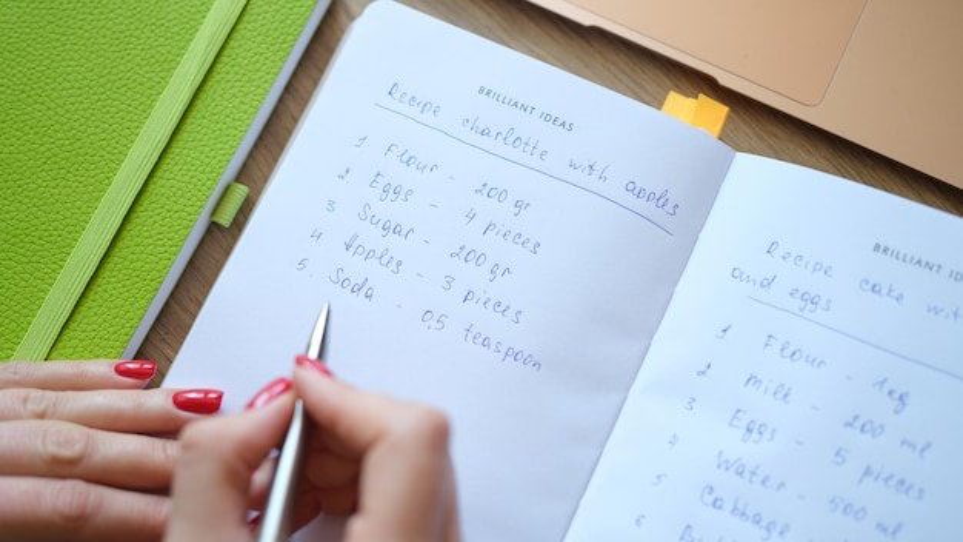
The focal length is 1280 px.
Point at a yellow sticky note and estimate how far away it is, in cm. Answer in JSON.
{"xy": [697, 111], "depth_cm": 42.5}
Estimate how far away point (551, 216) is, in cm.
40.9
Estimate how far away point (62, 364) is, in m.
0.406
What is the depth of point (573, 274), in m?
0.403
